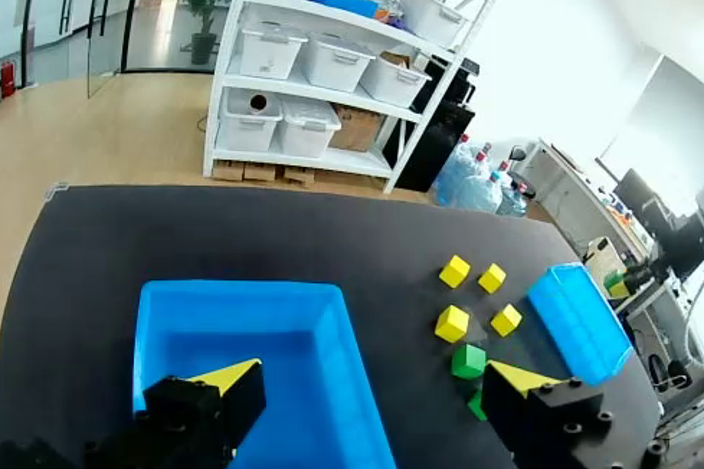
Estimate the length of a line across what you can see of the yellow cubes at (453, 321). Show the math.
Physical size ≈ 4.3 cm
Edge pixels: (444, 340), (460, 309)
Apparent size = √((460 - 444)² + (340 - 309)²) = 35 px
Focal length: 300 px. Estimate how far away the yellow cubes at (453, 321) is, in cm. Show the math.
Distance from the camera = focal length · physical size / apparent size = 300 · 4.3 / 35 = 36.9 cm
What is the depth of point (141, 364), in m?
0.15
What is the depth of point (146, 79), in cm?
179.4
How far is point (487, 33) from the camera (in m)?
1.69
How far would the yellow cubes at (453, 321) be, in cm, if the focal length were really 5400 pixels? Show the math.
Distance from the camera = focal length · physical size / apparent size = 5400 · 4.3 / 35 = 663.4 cm
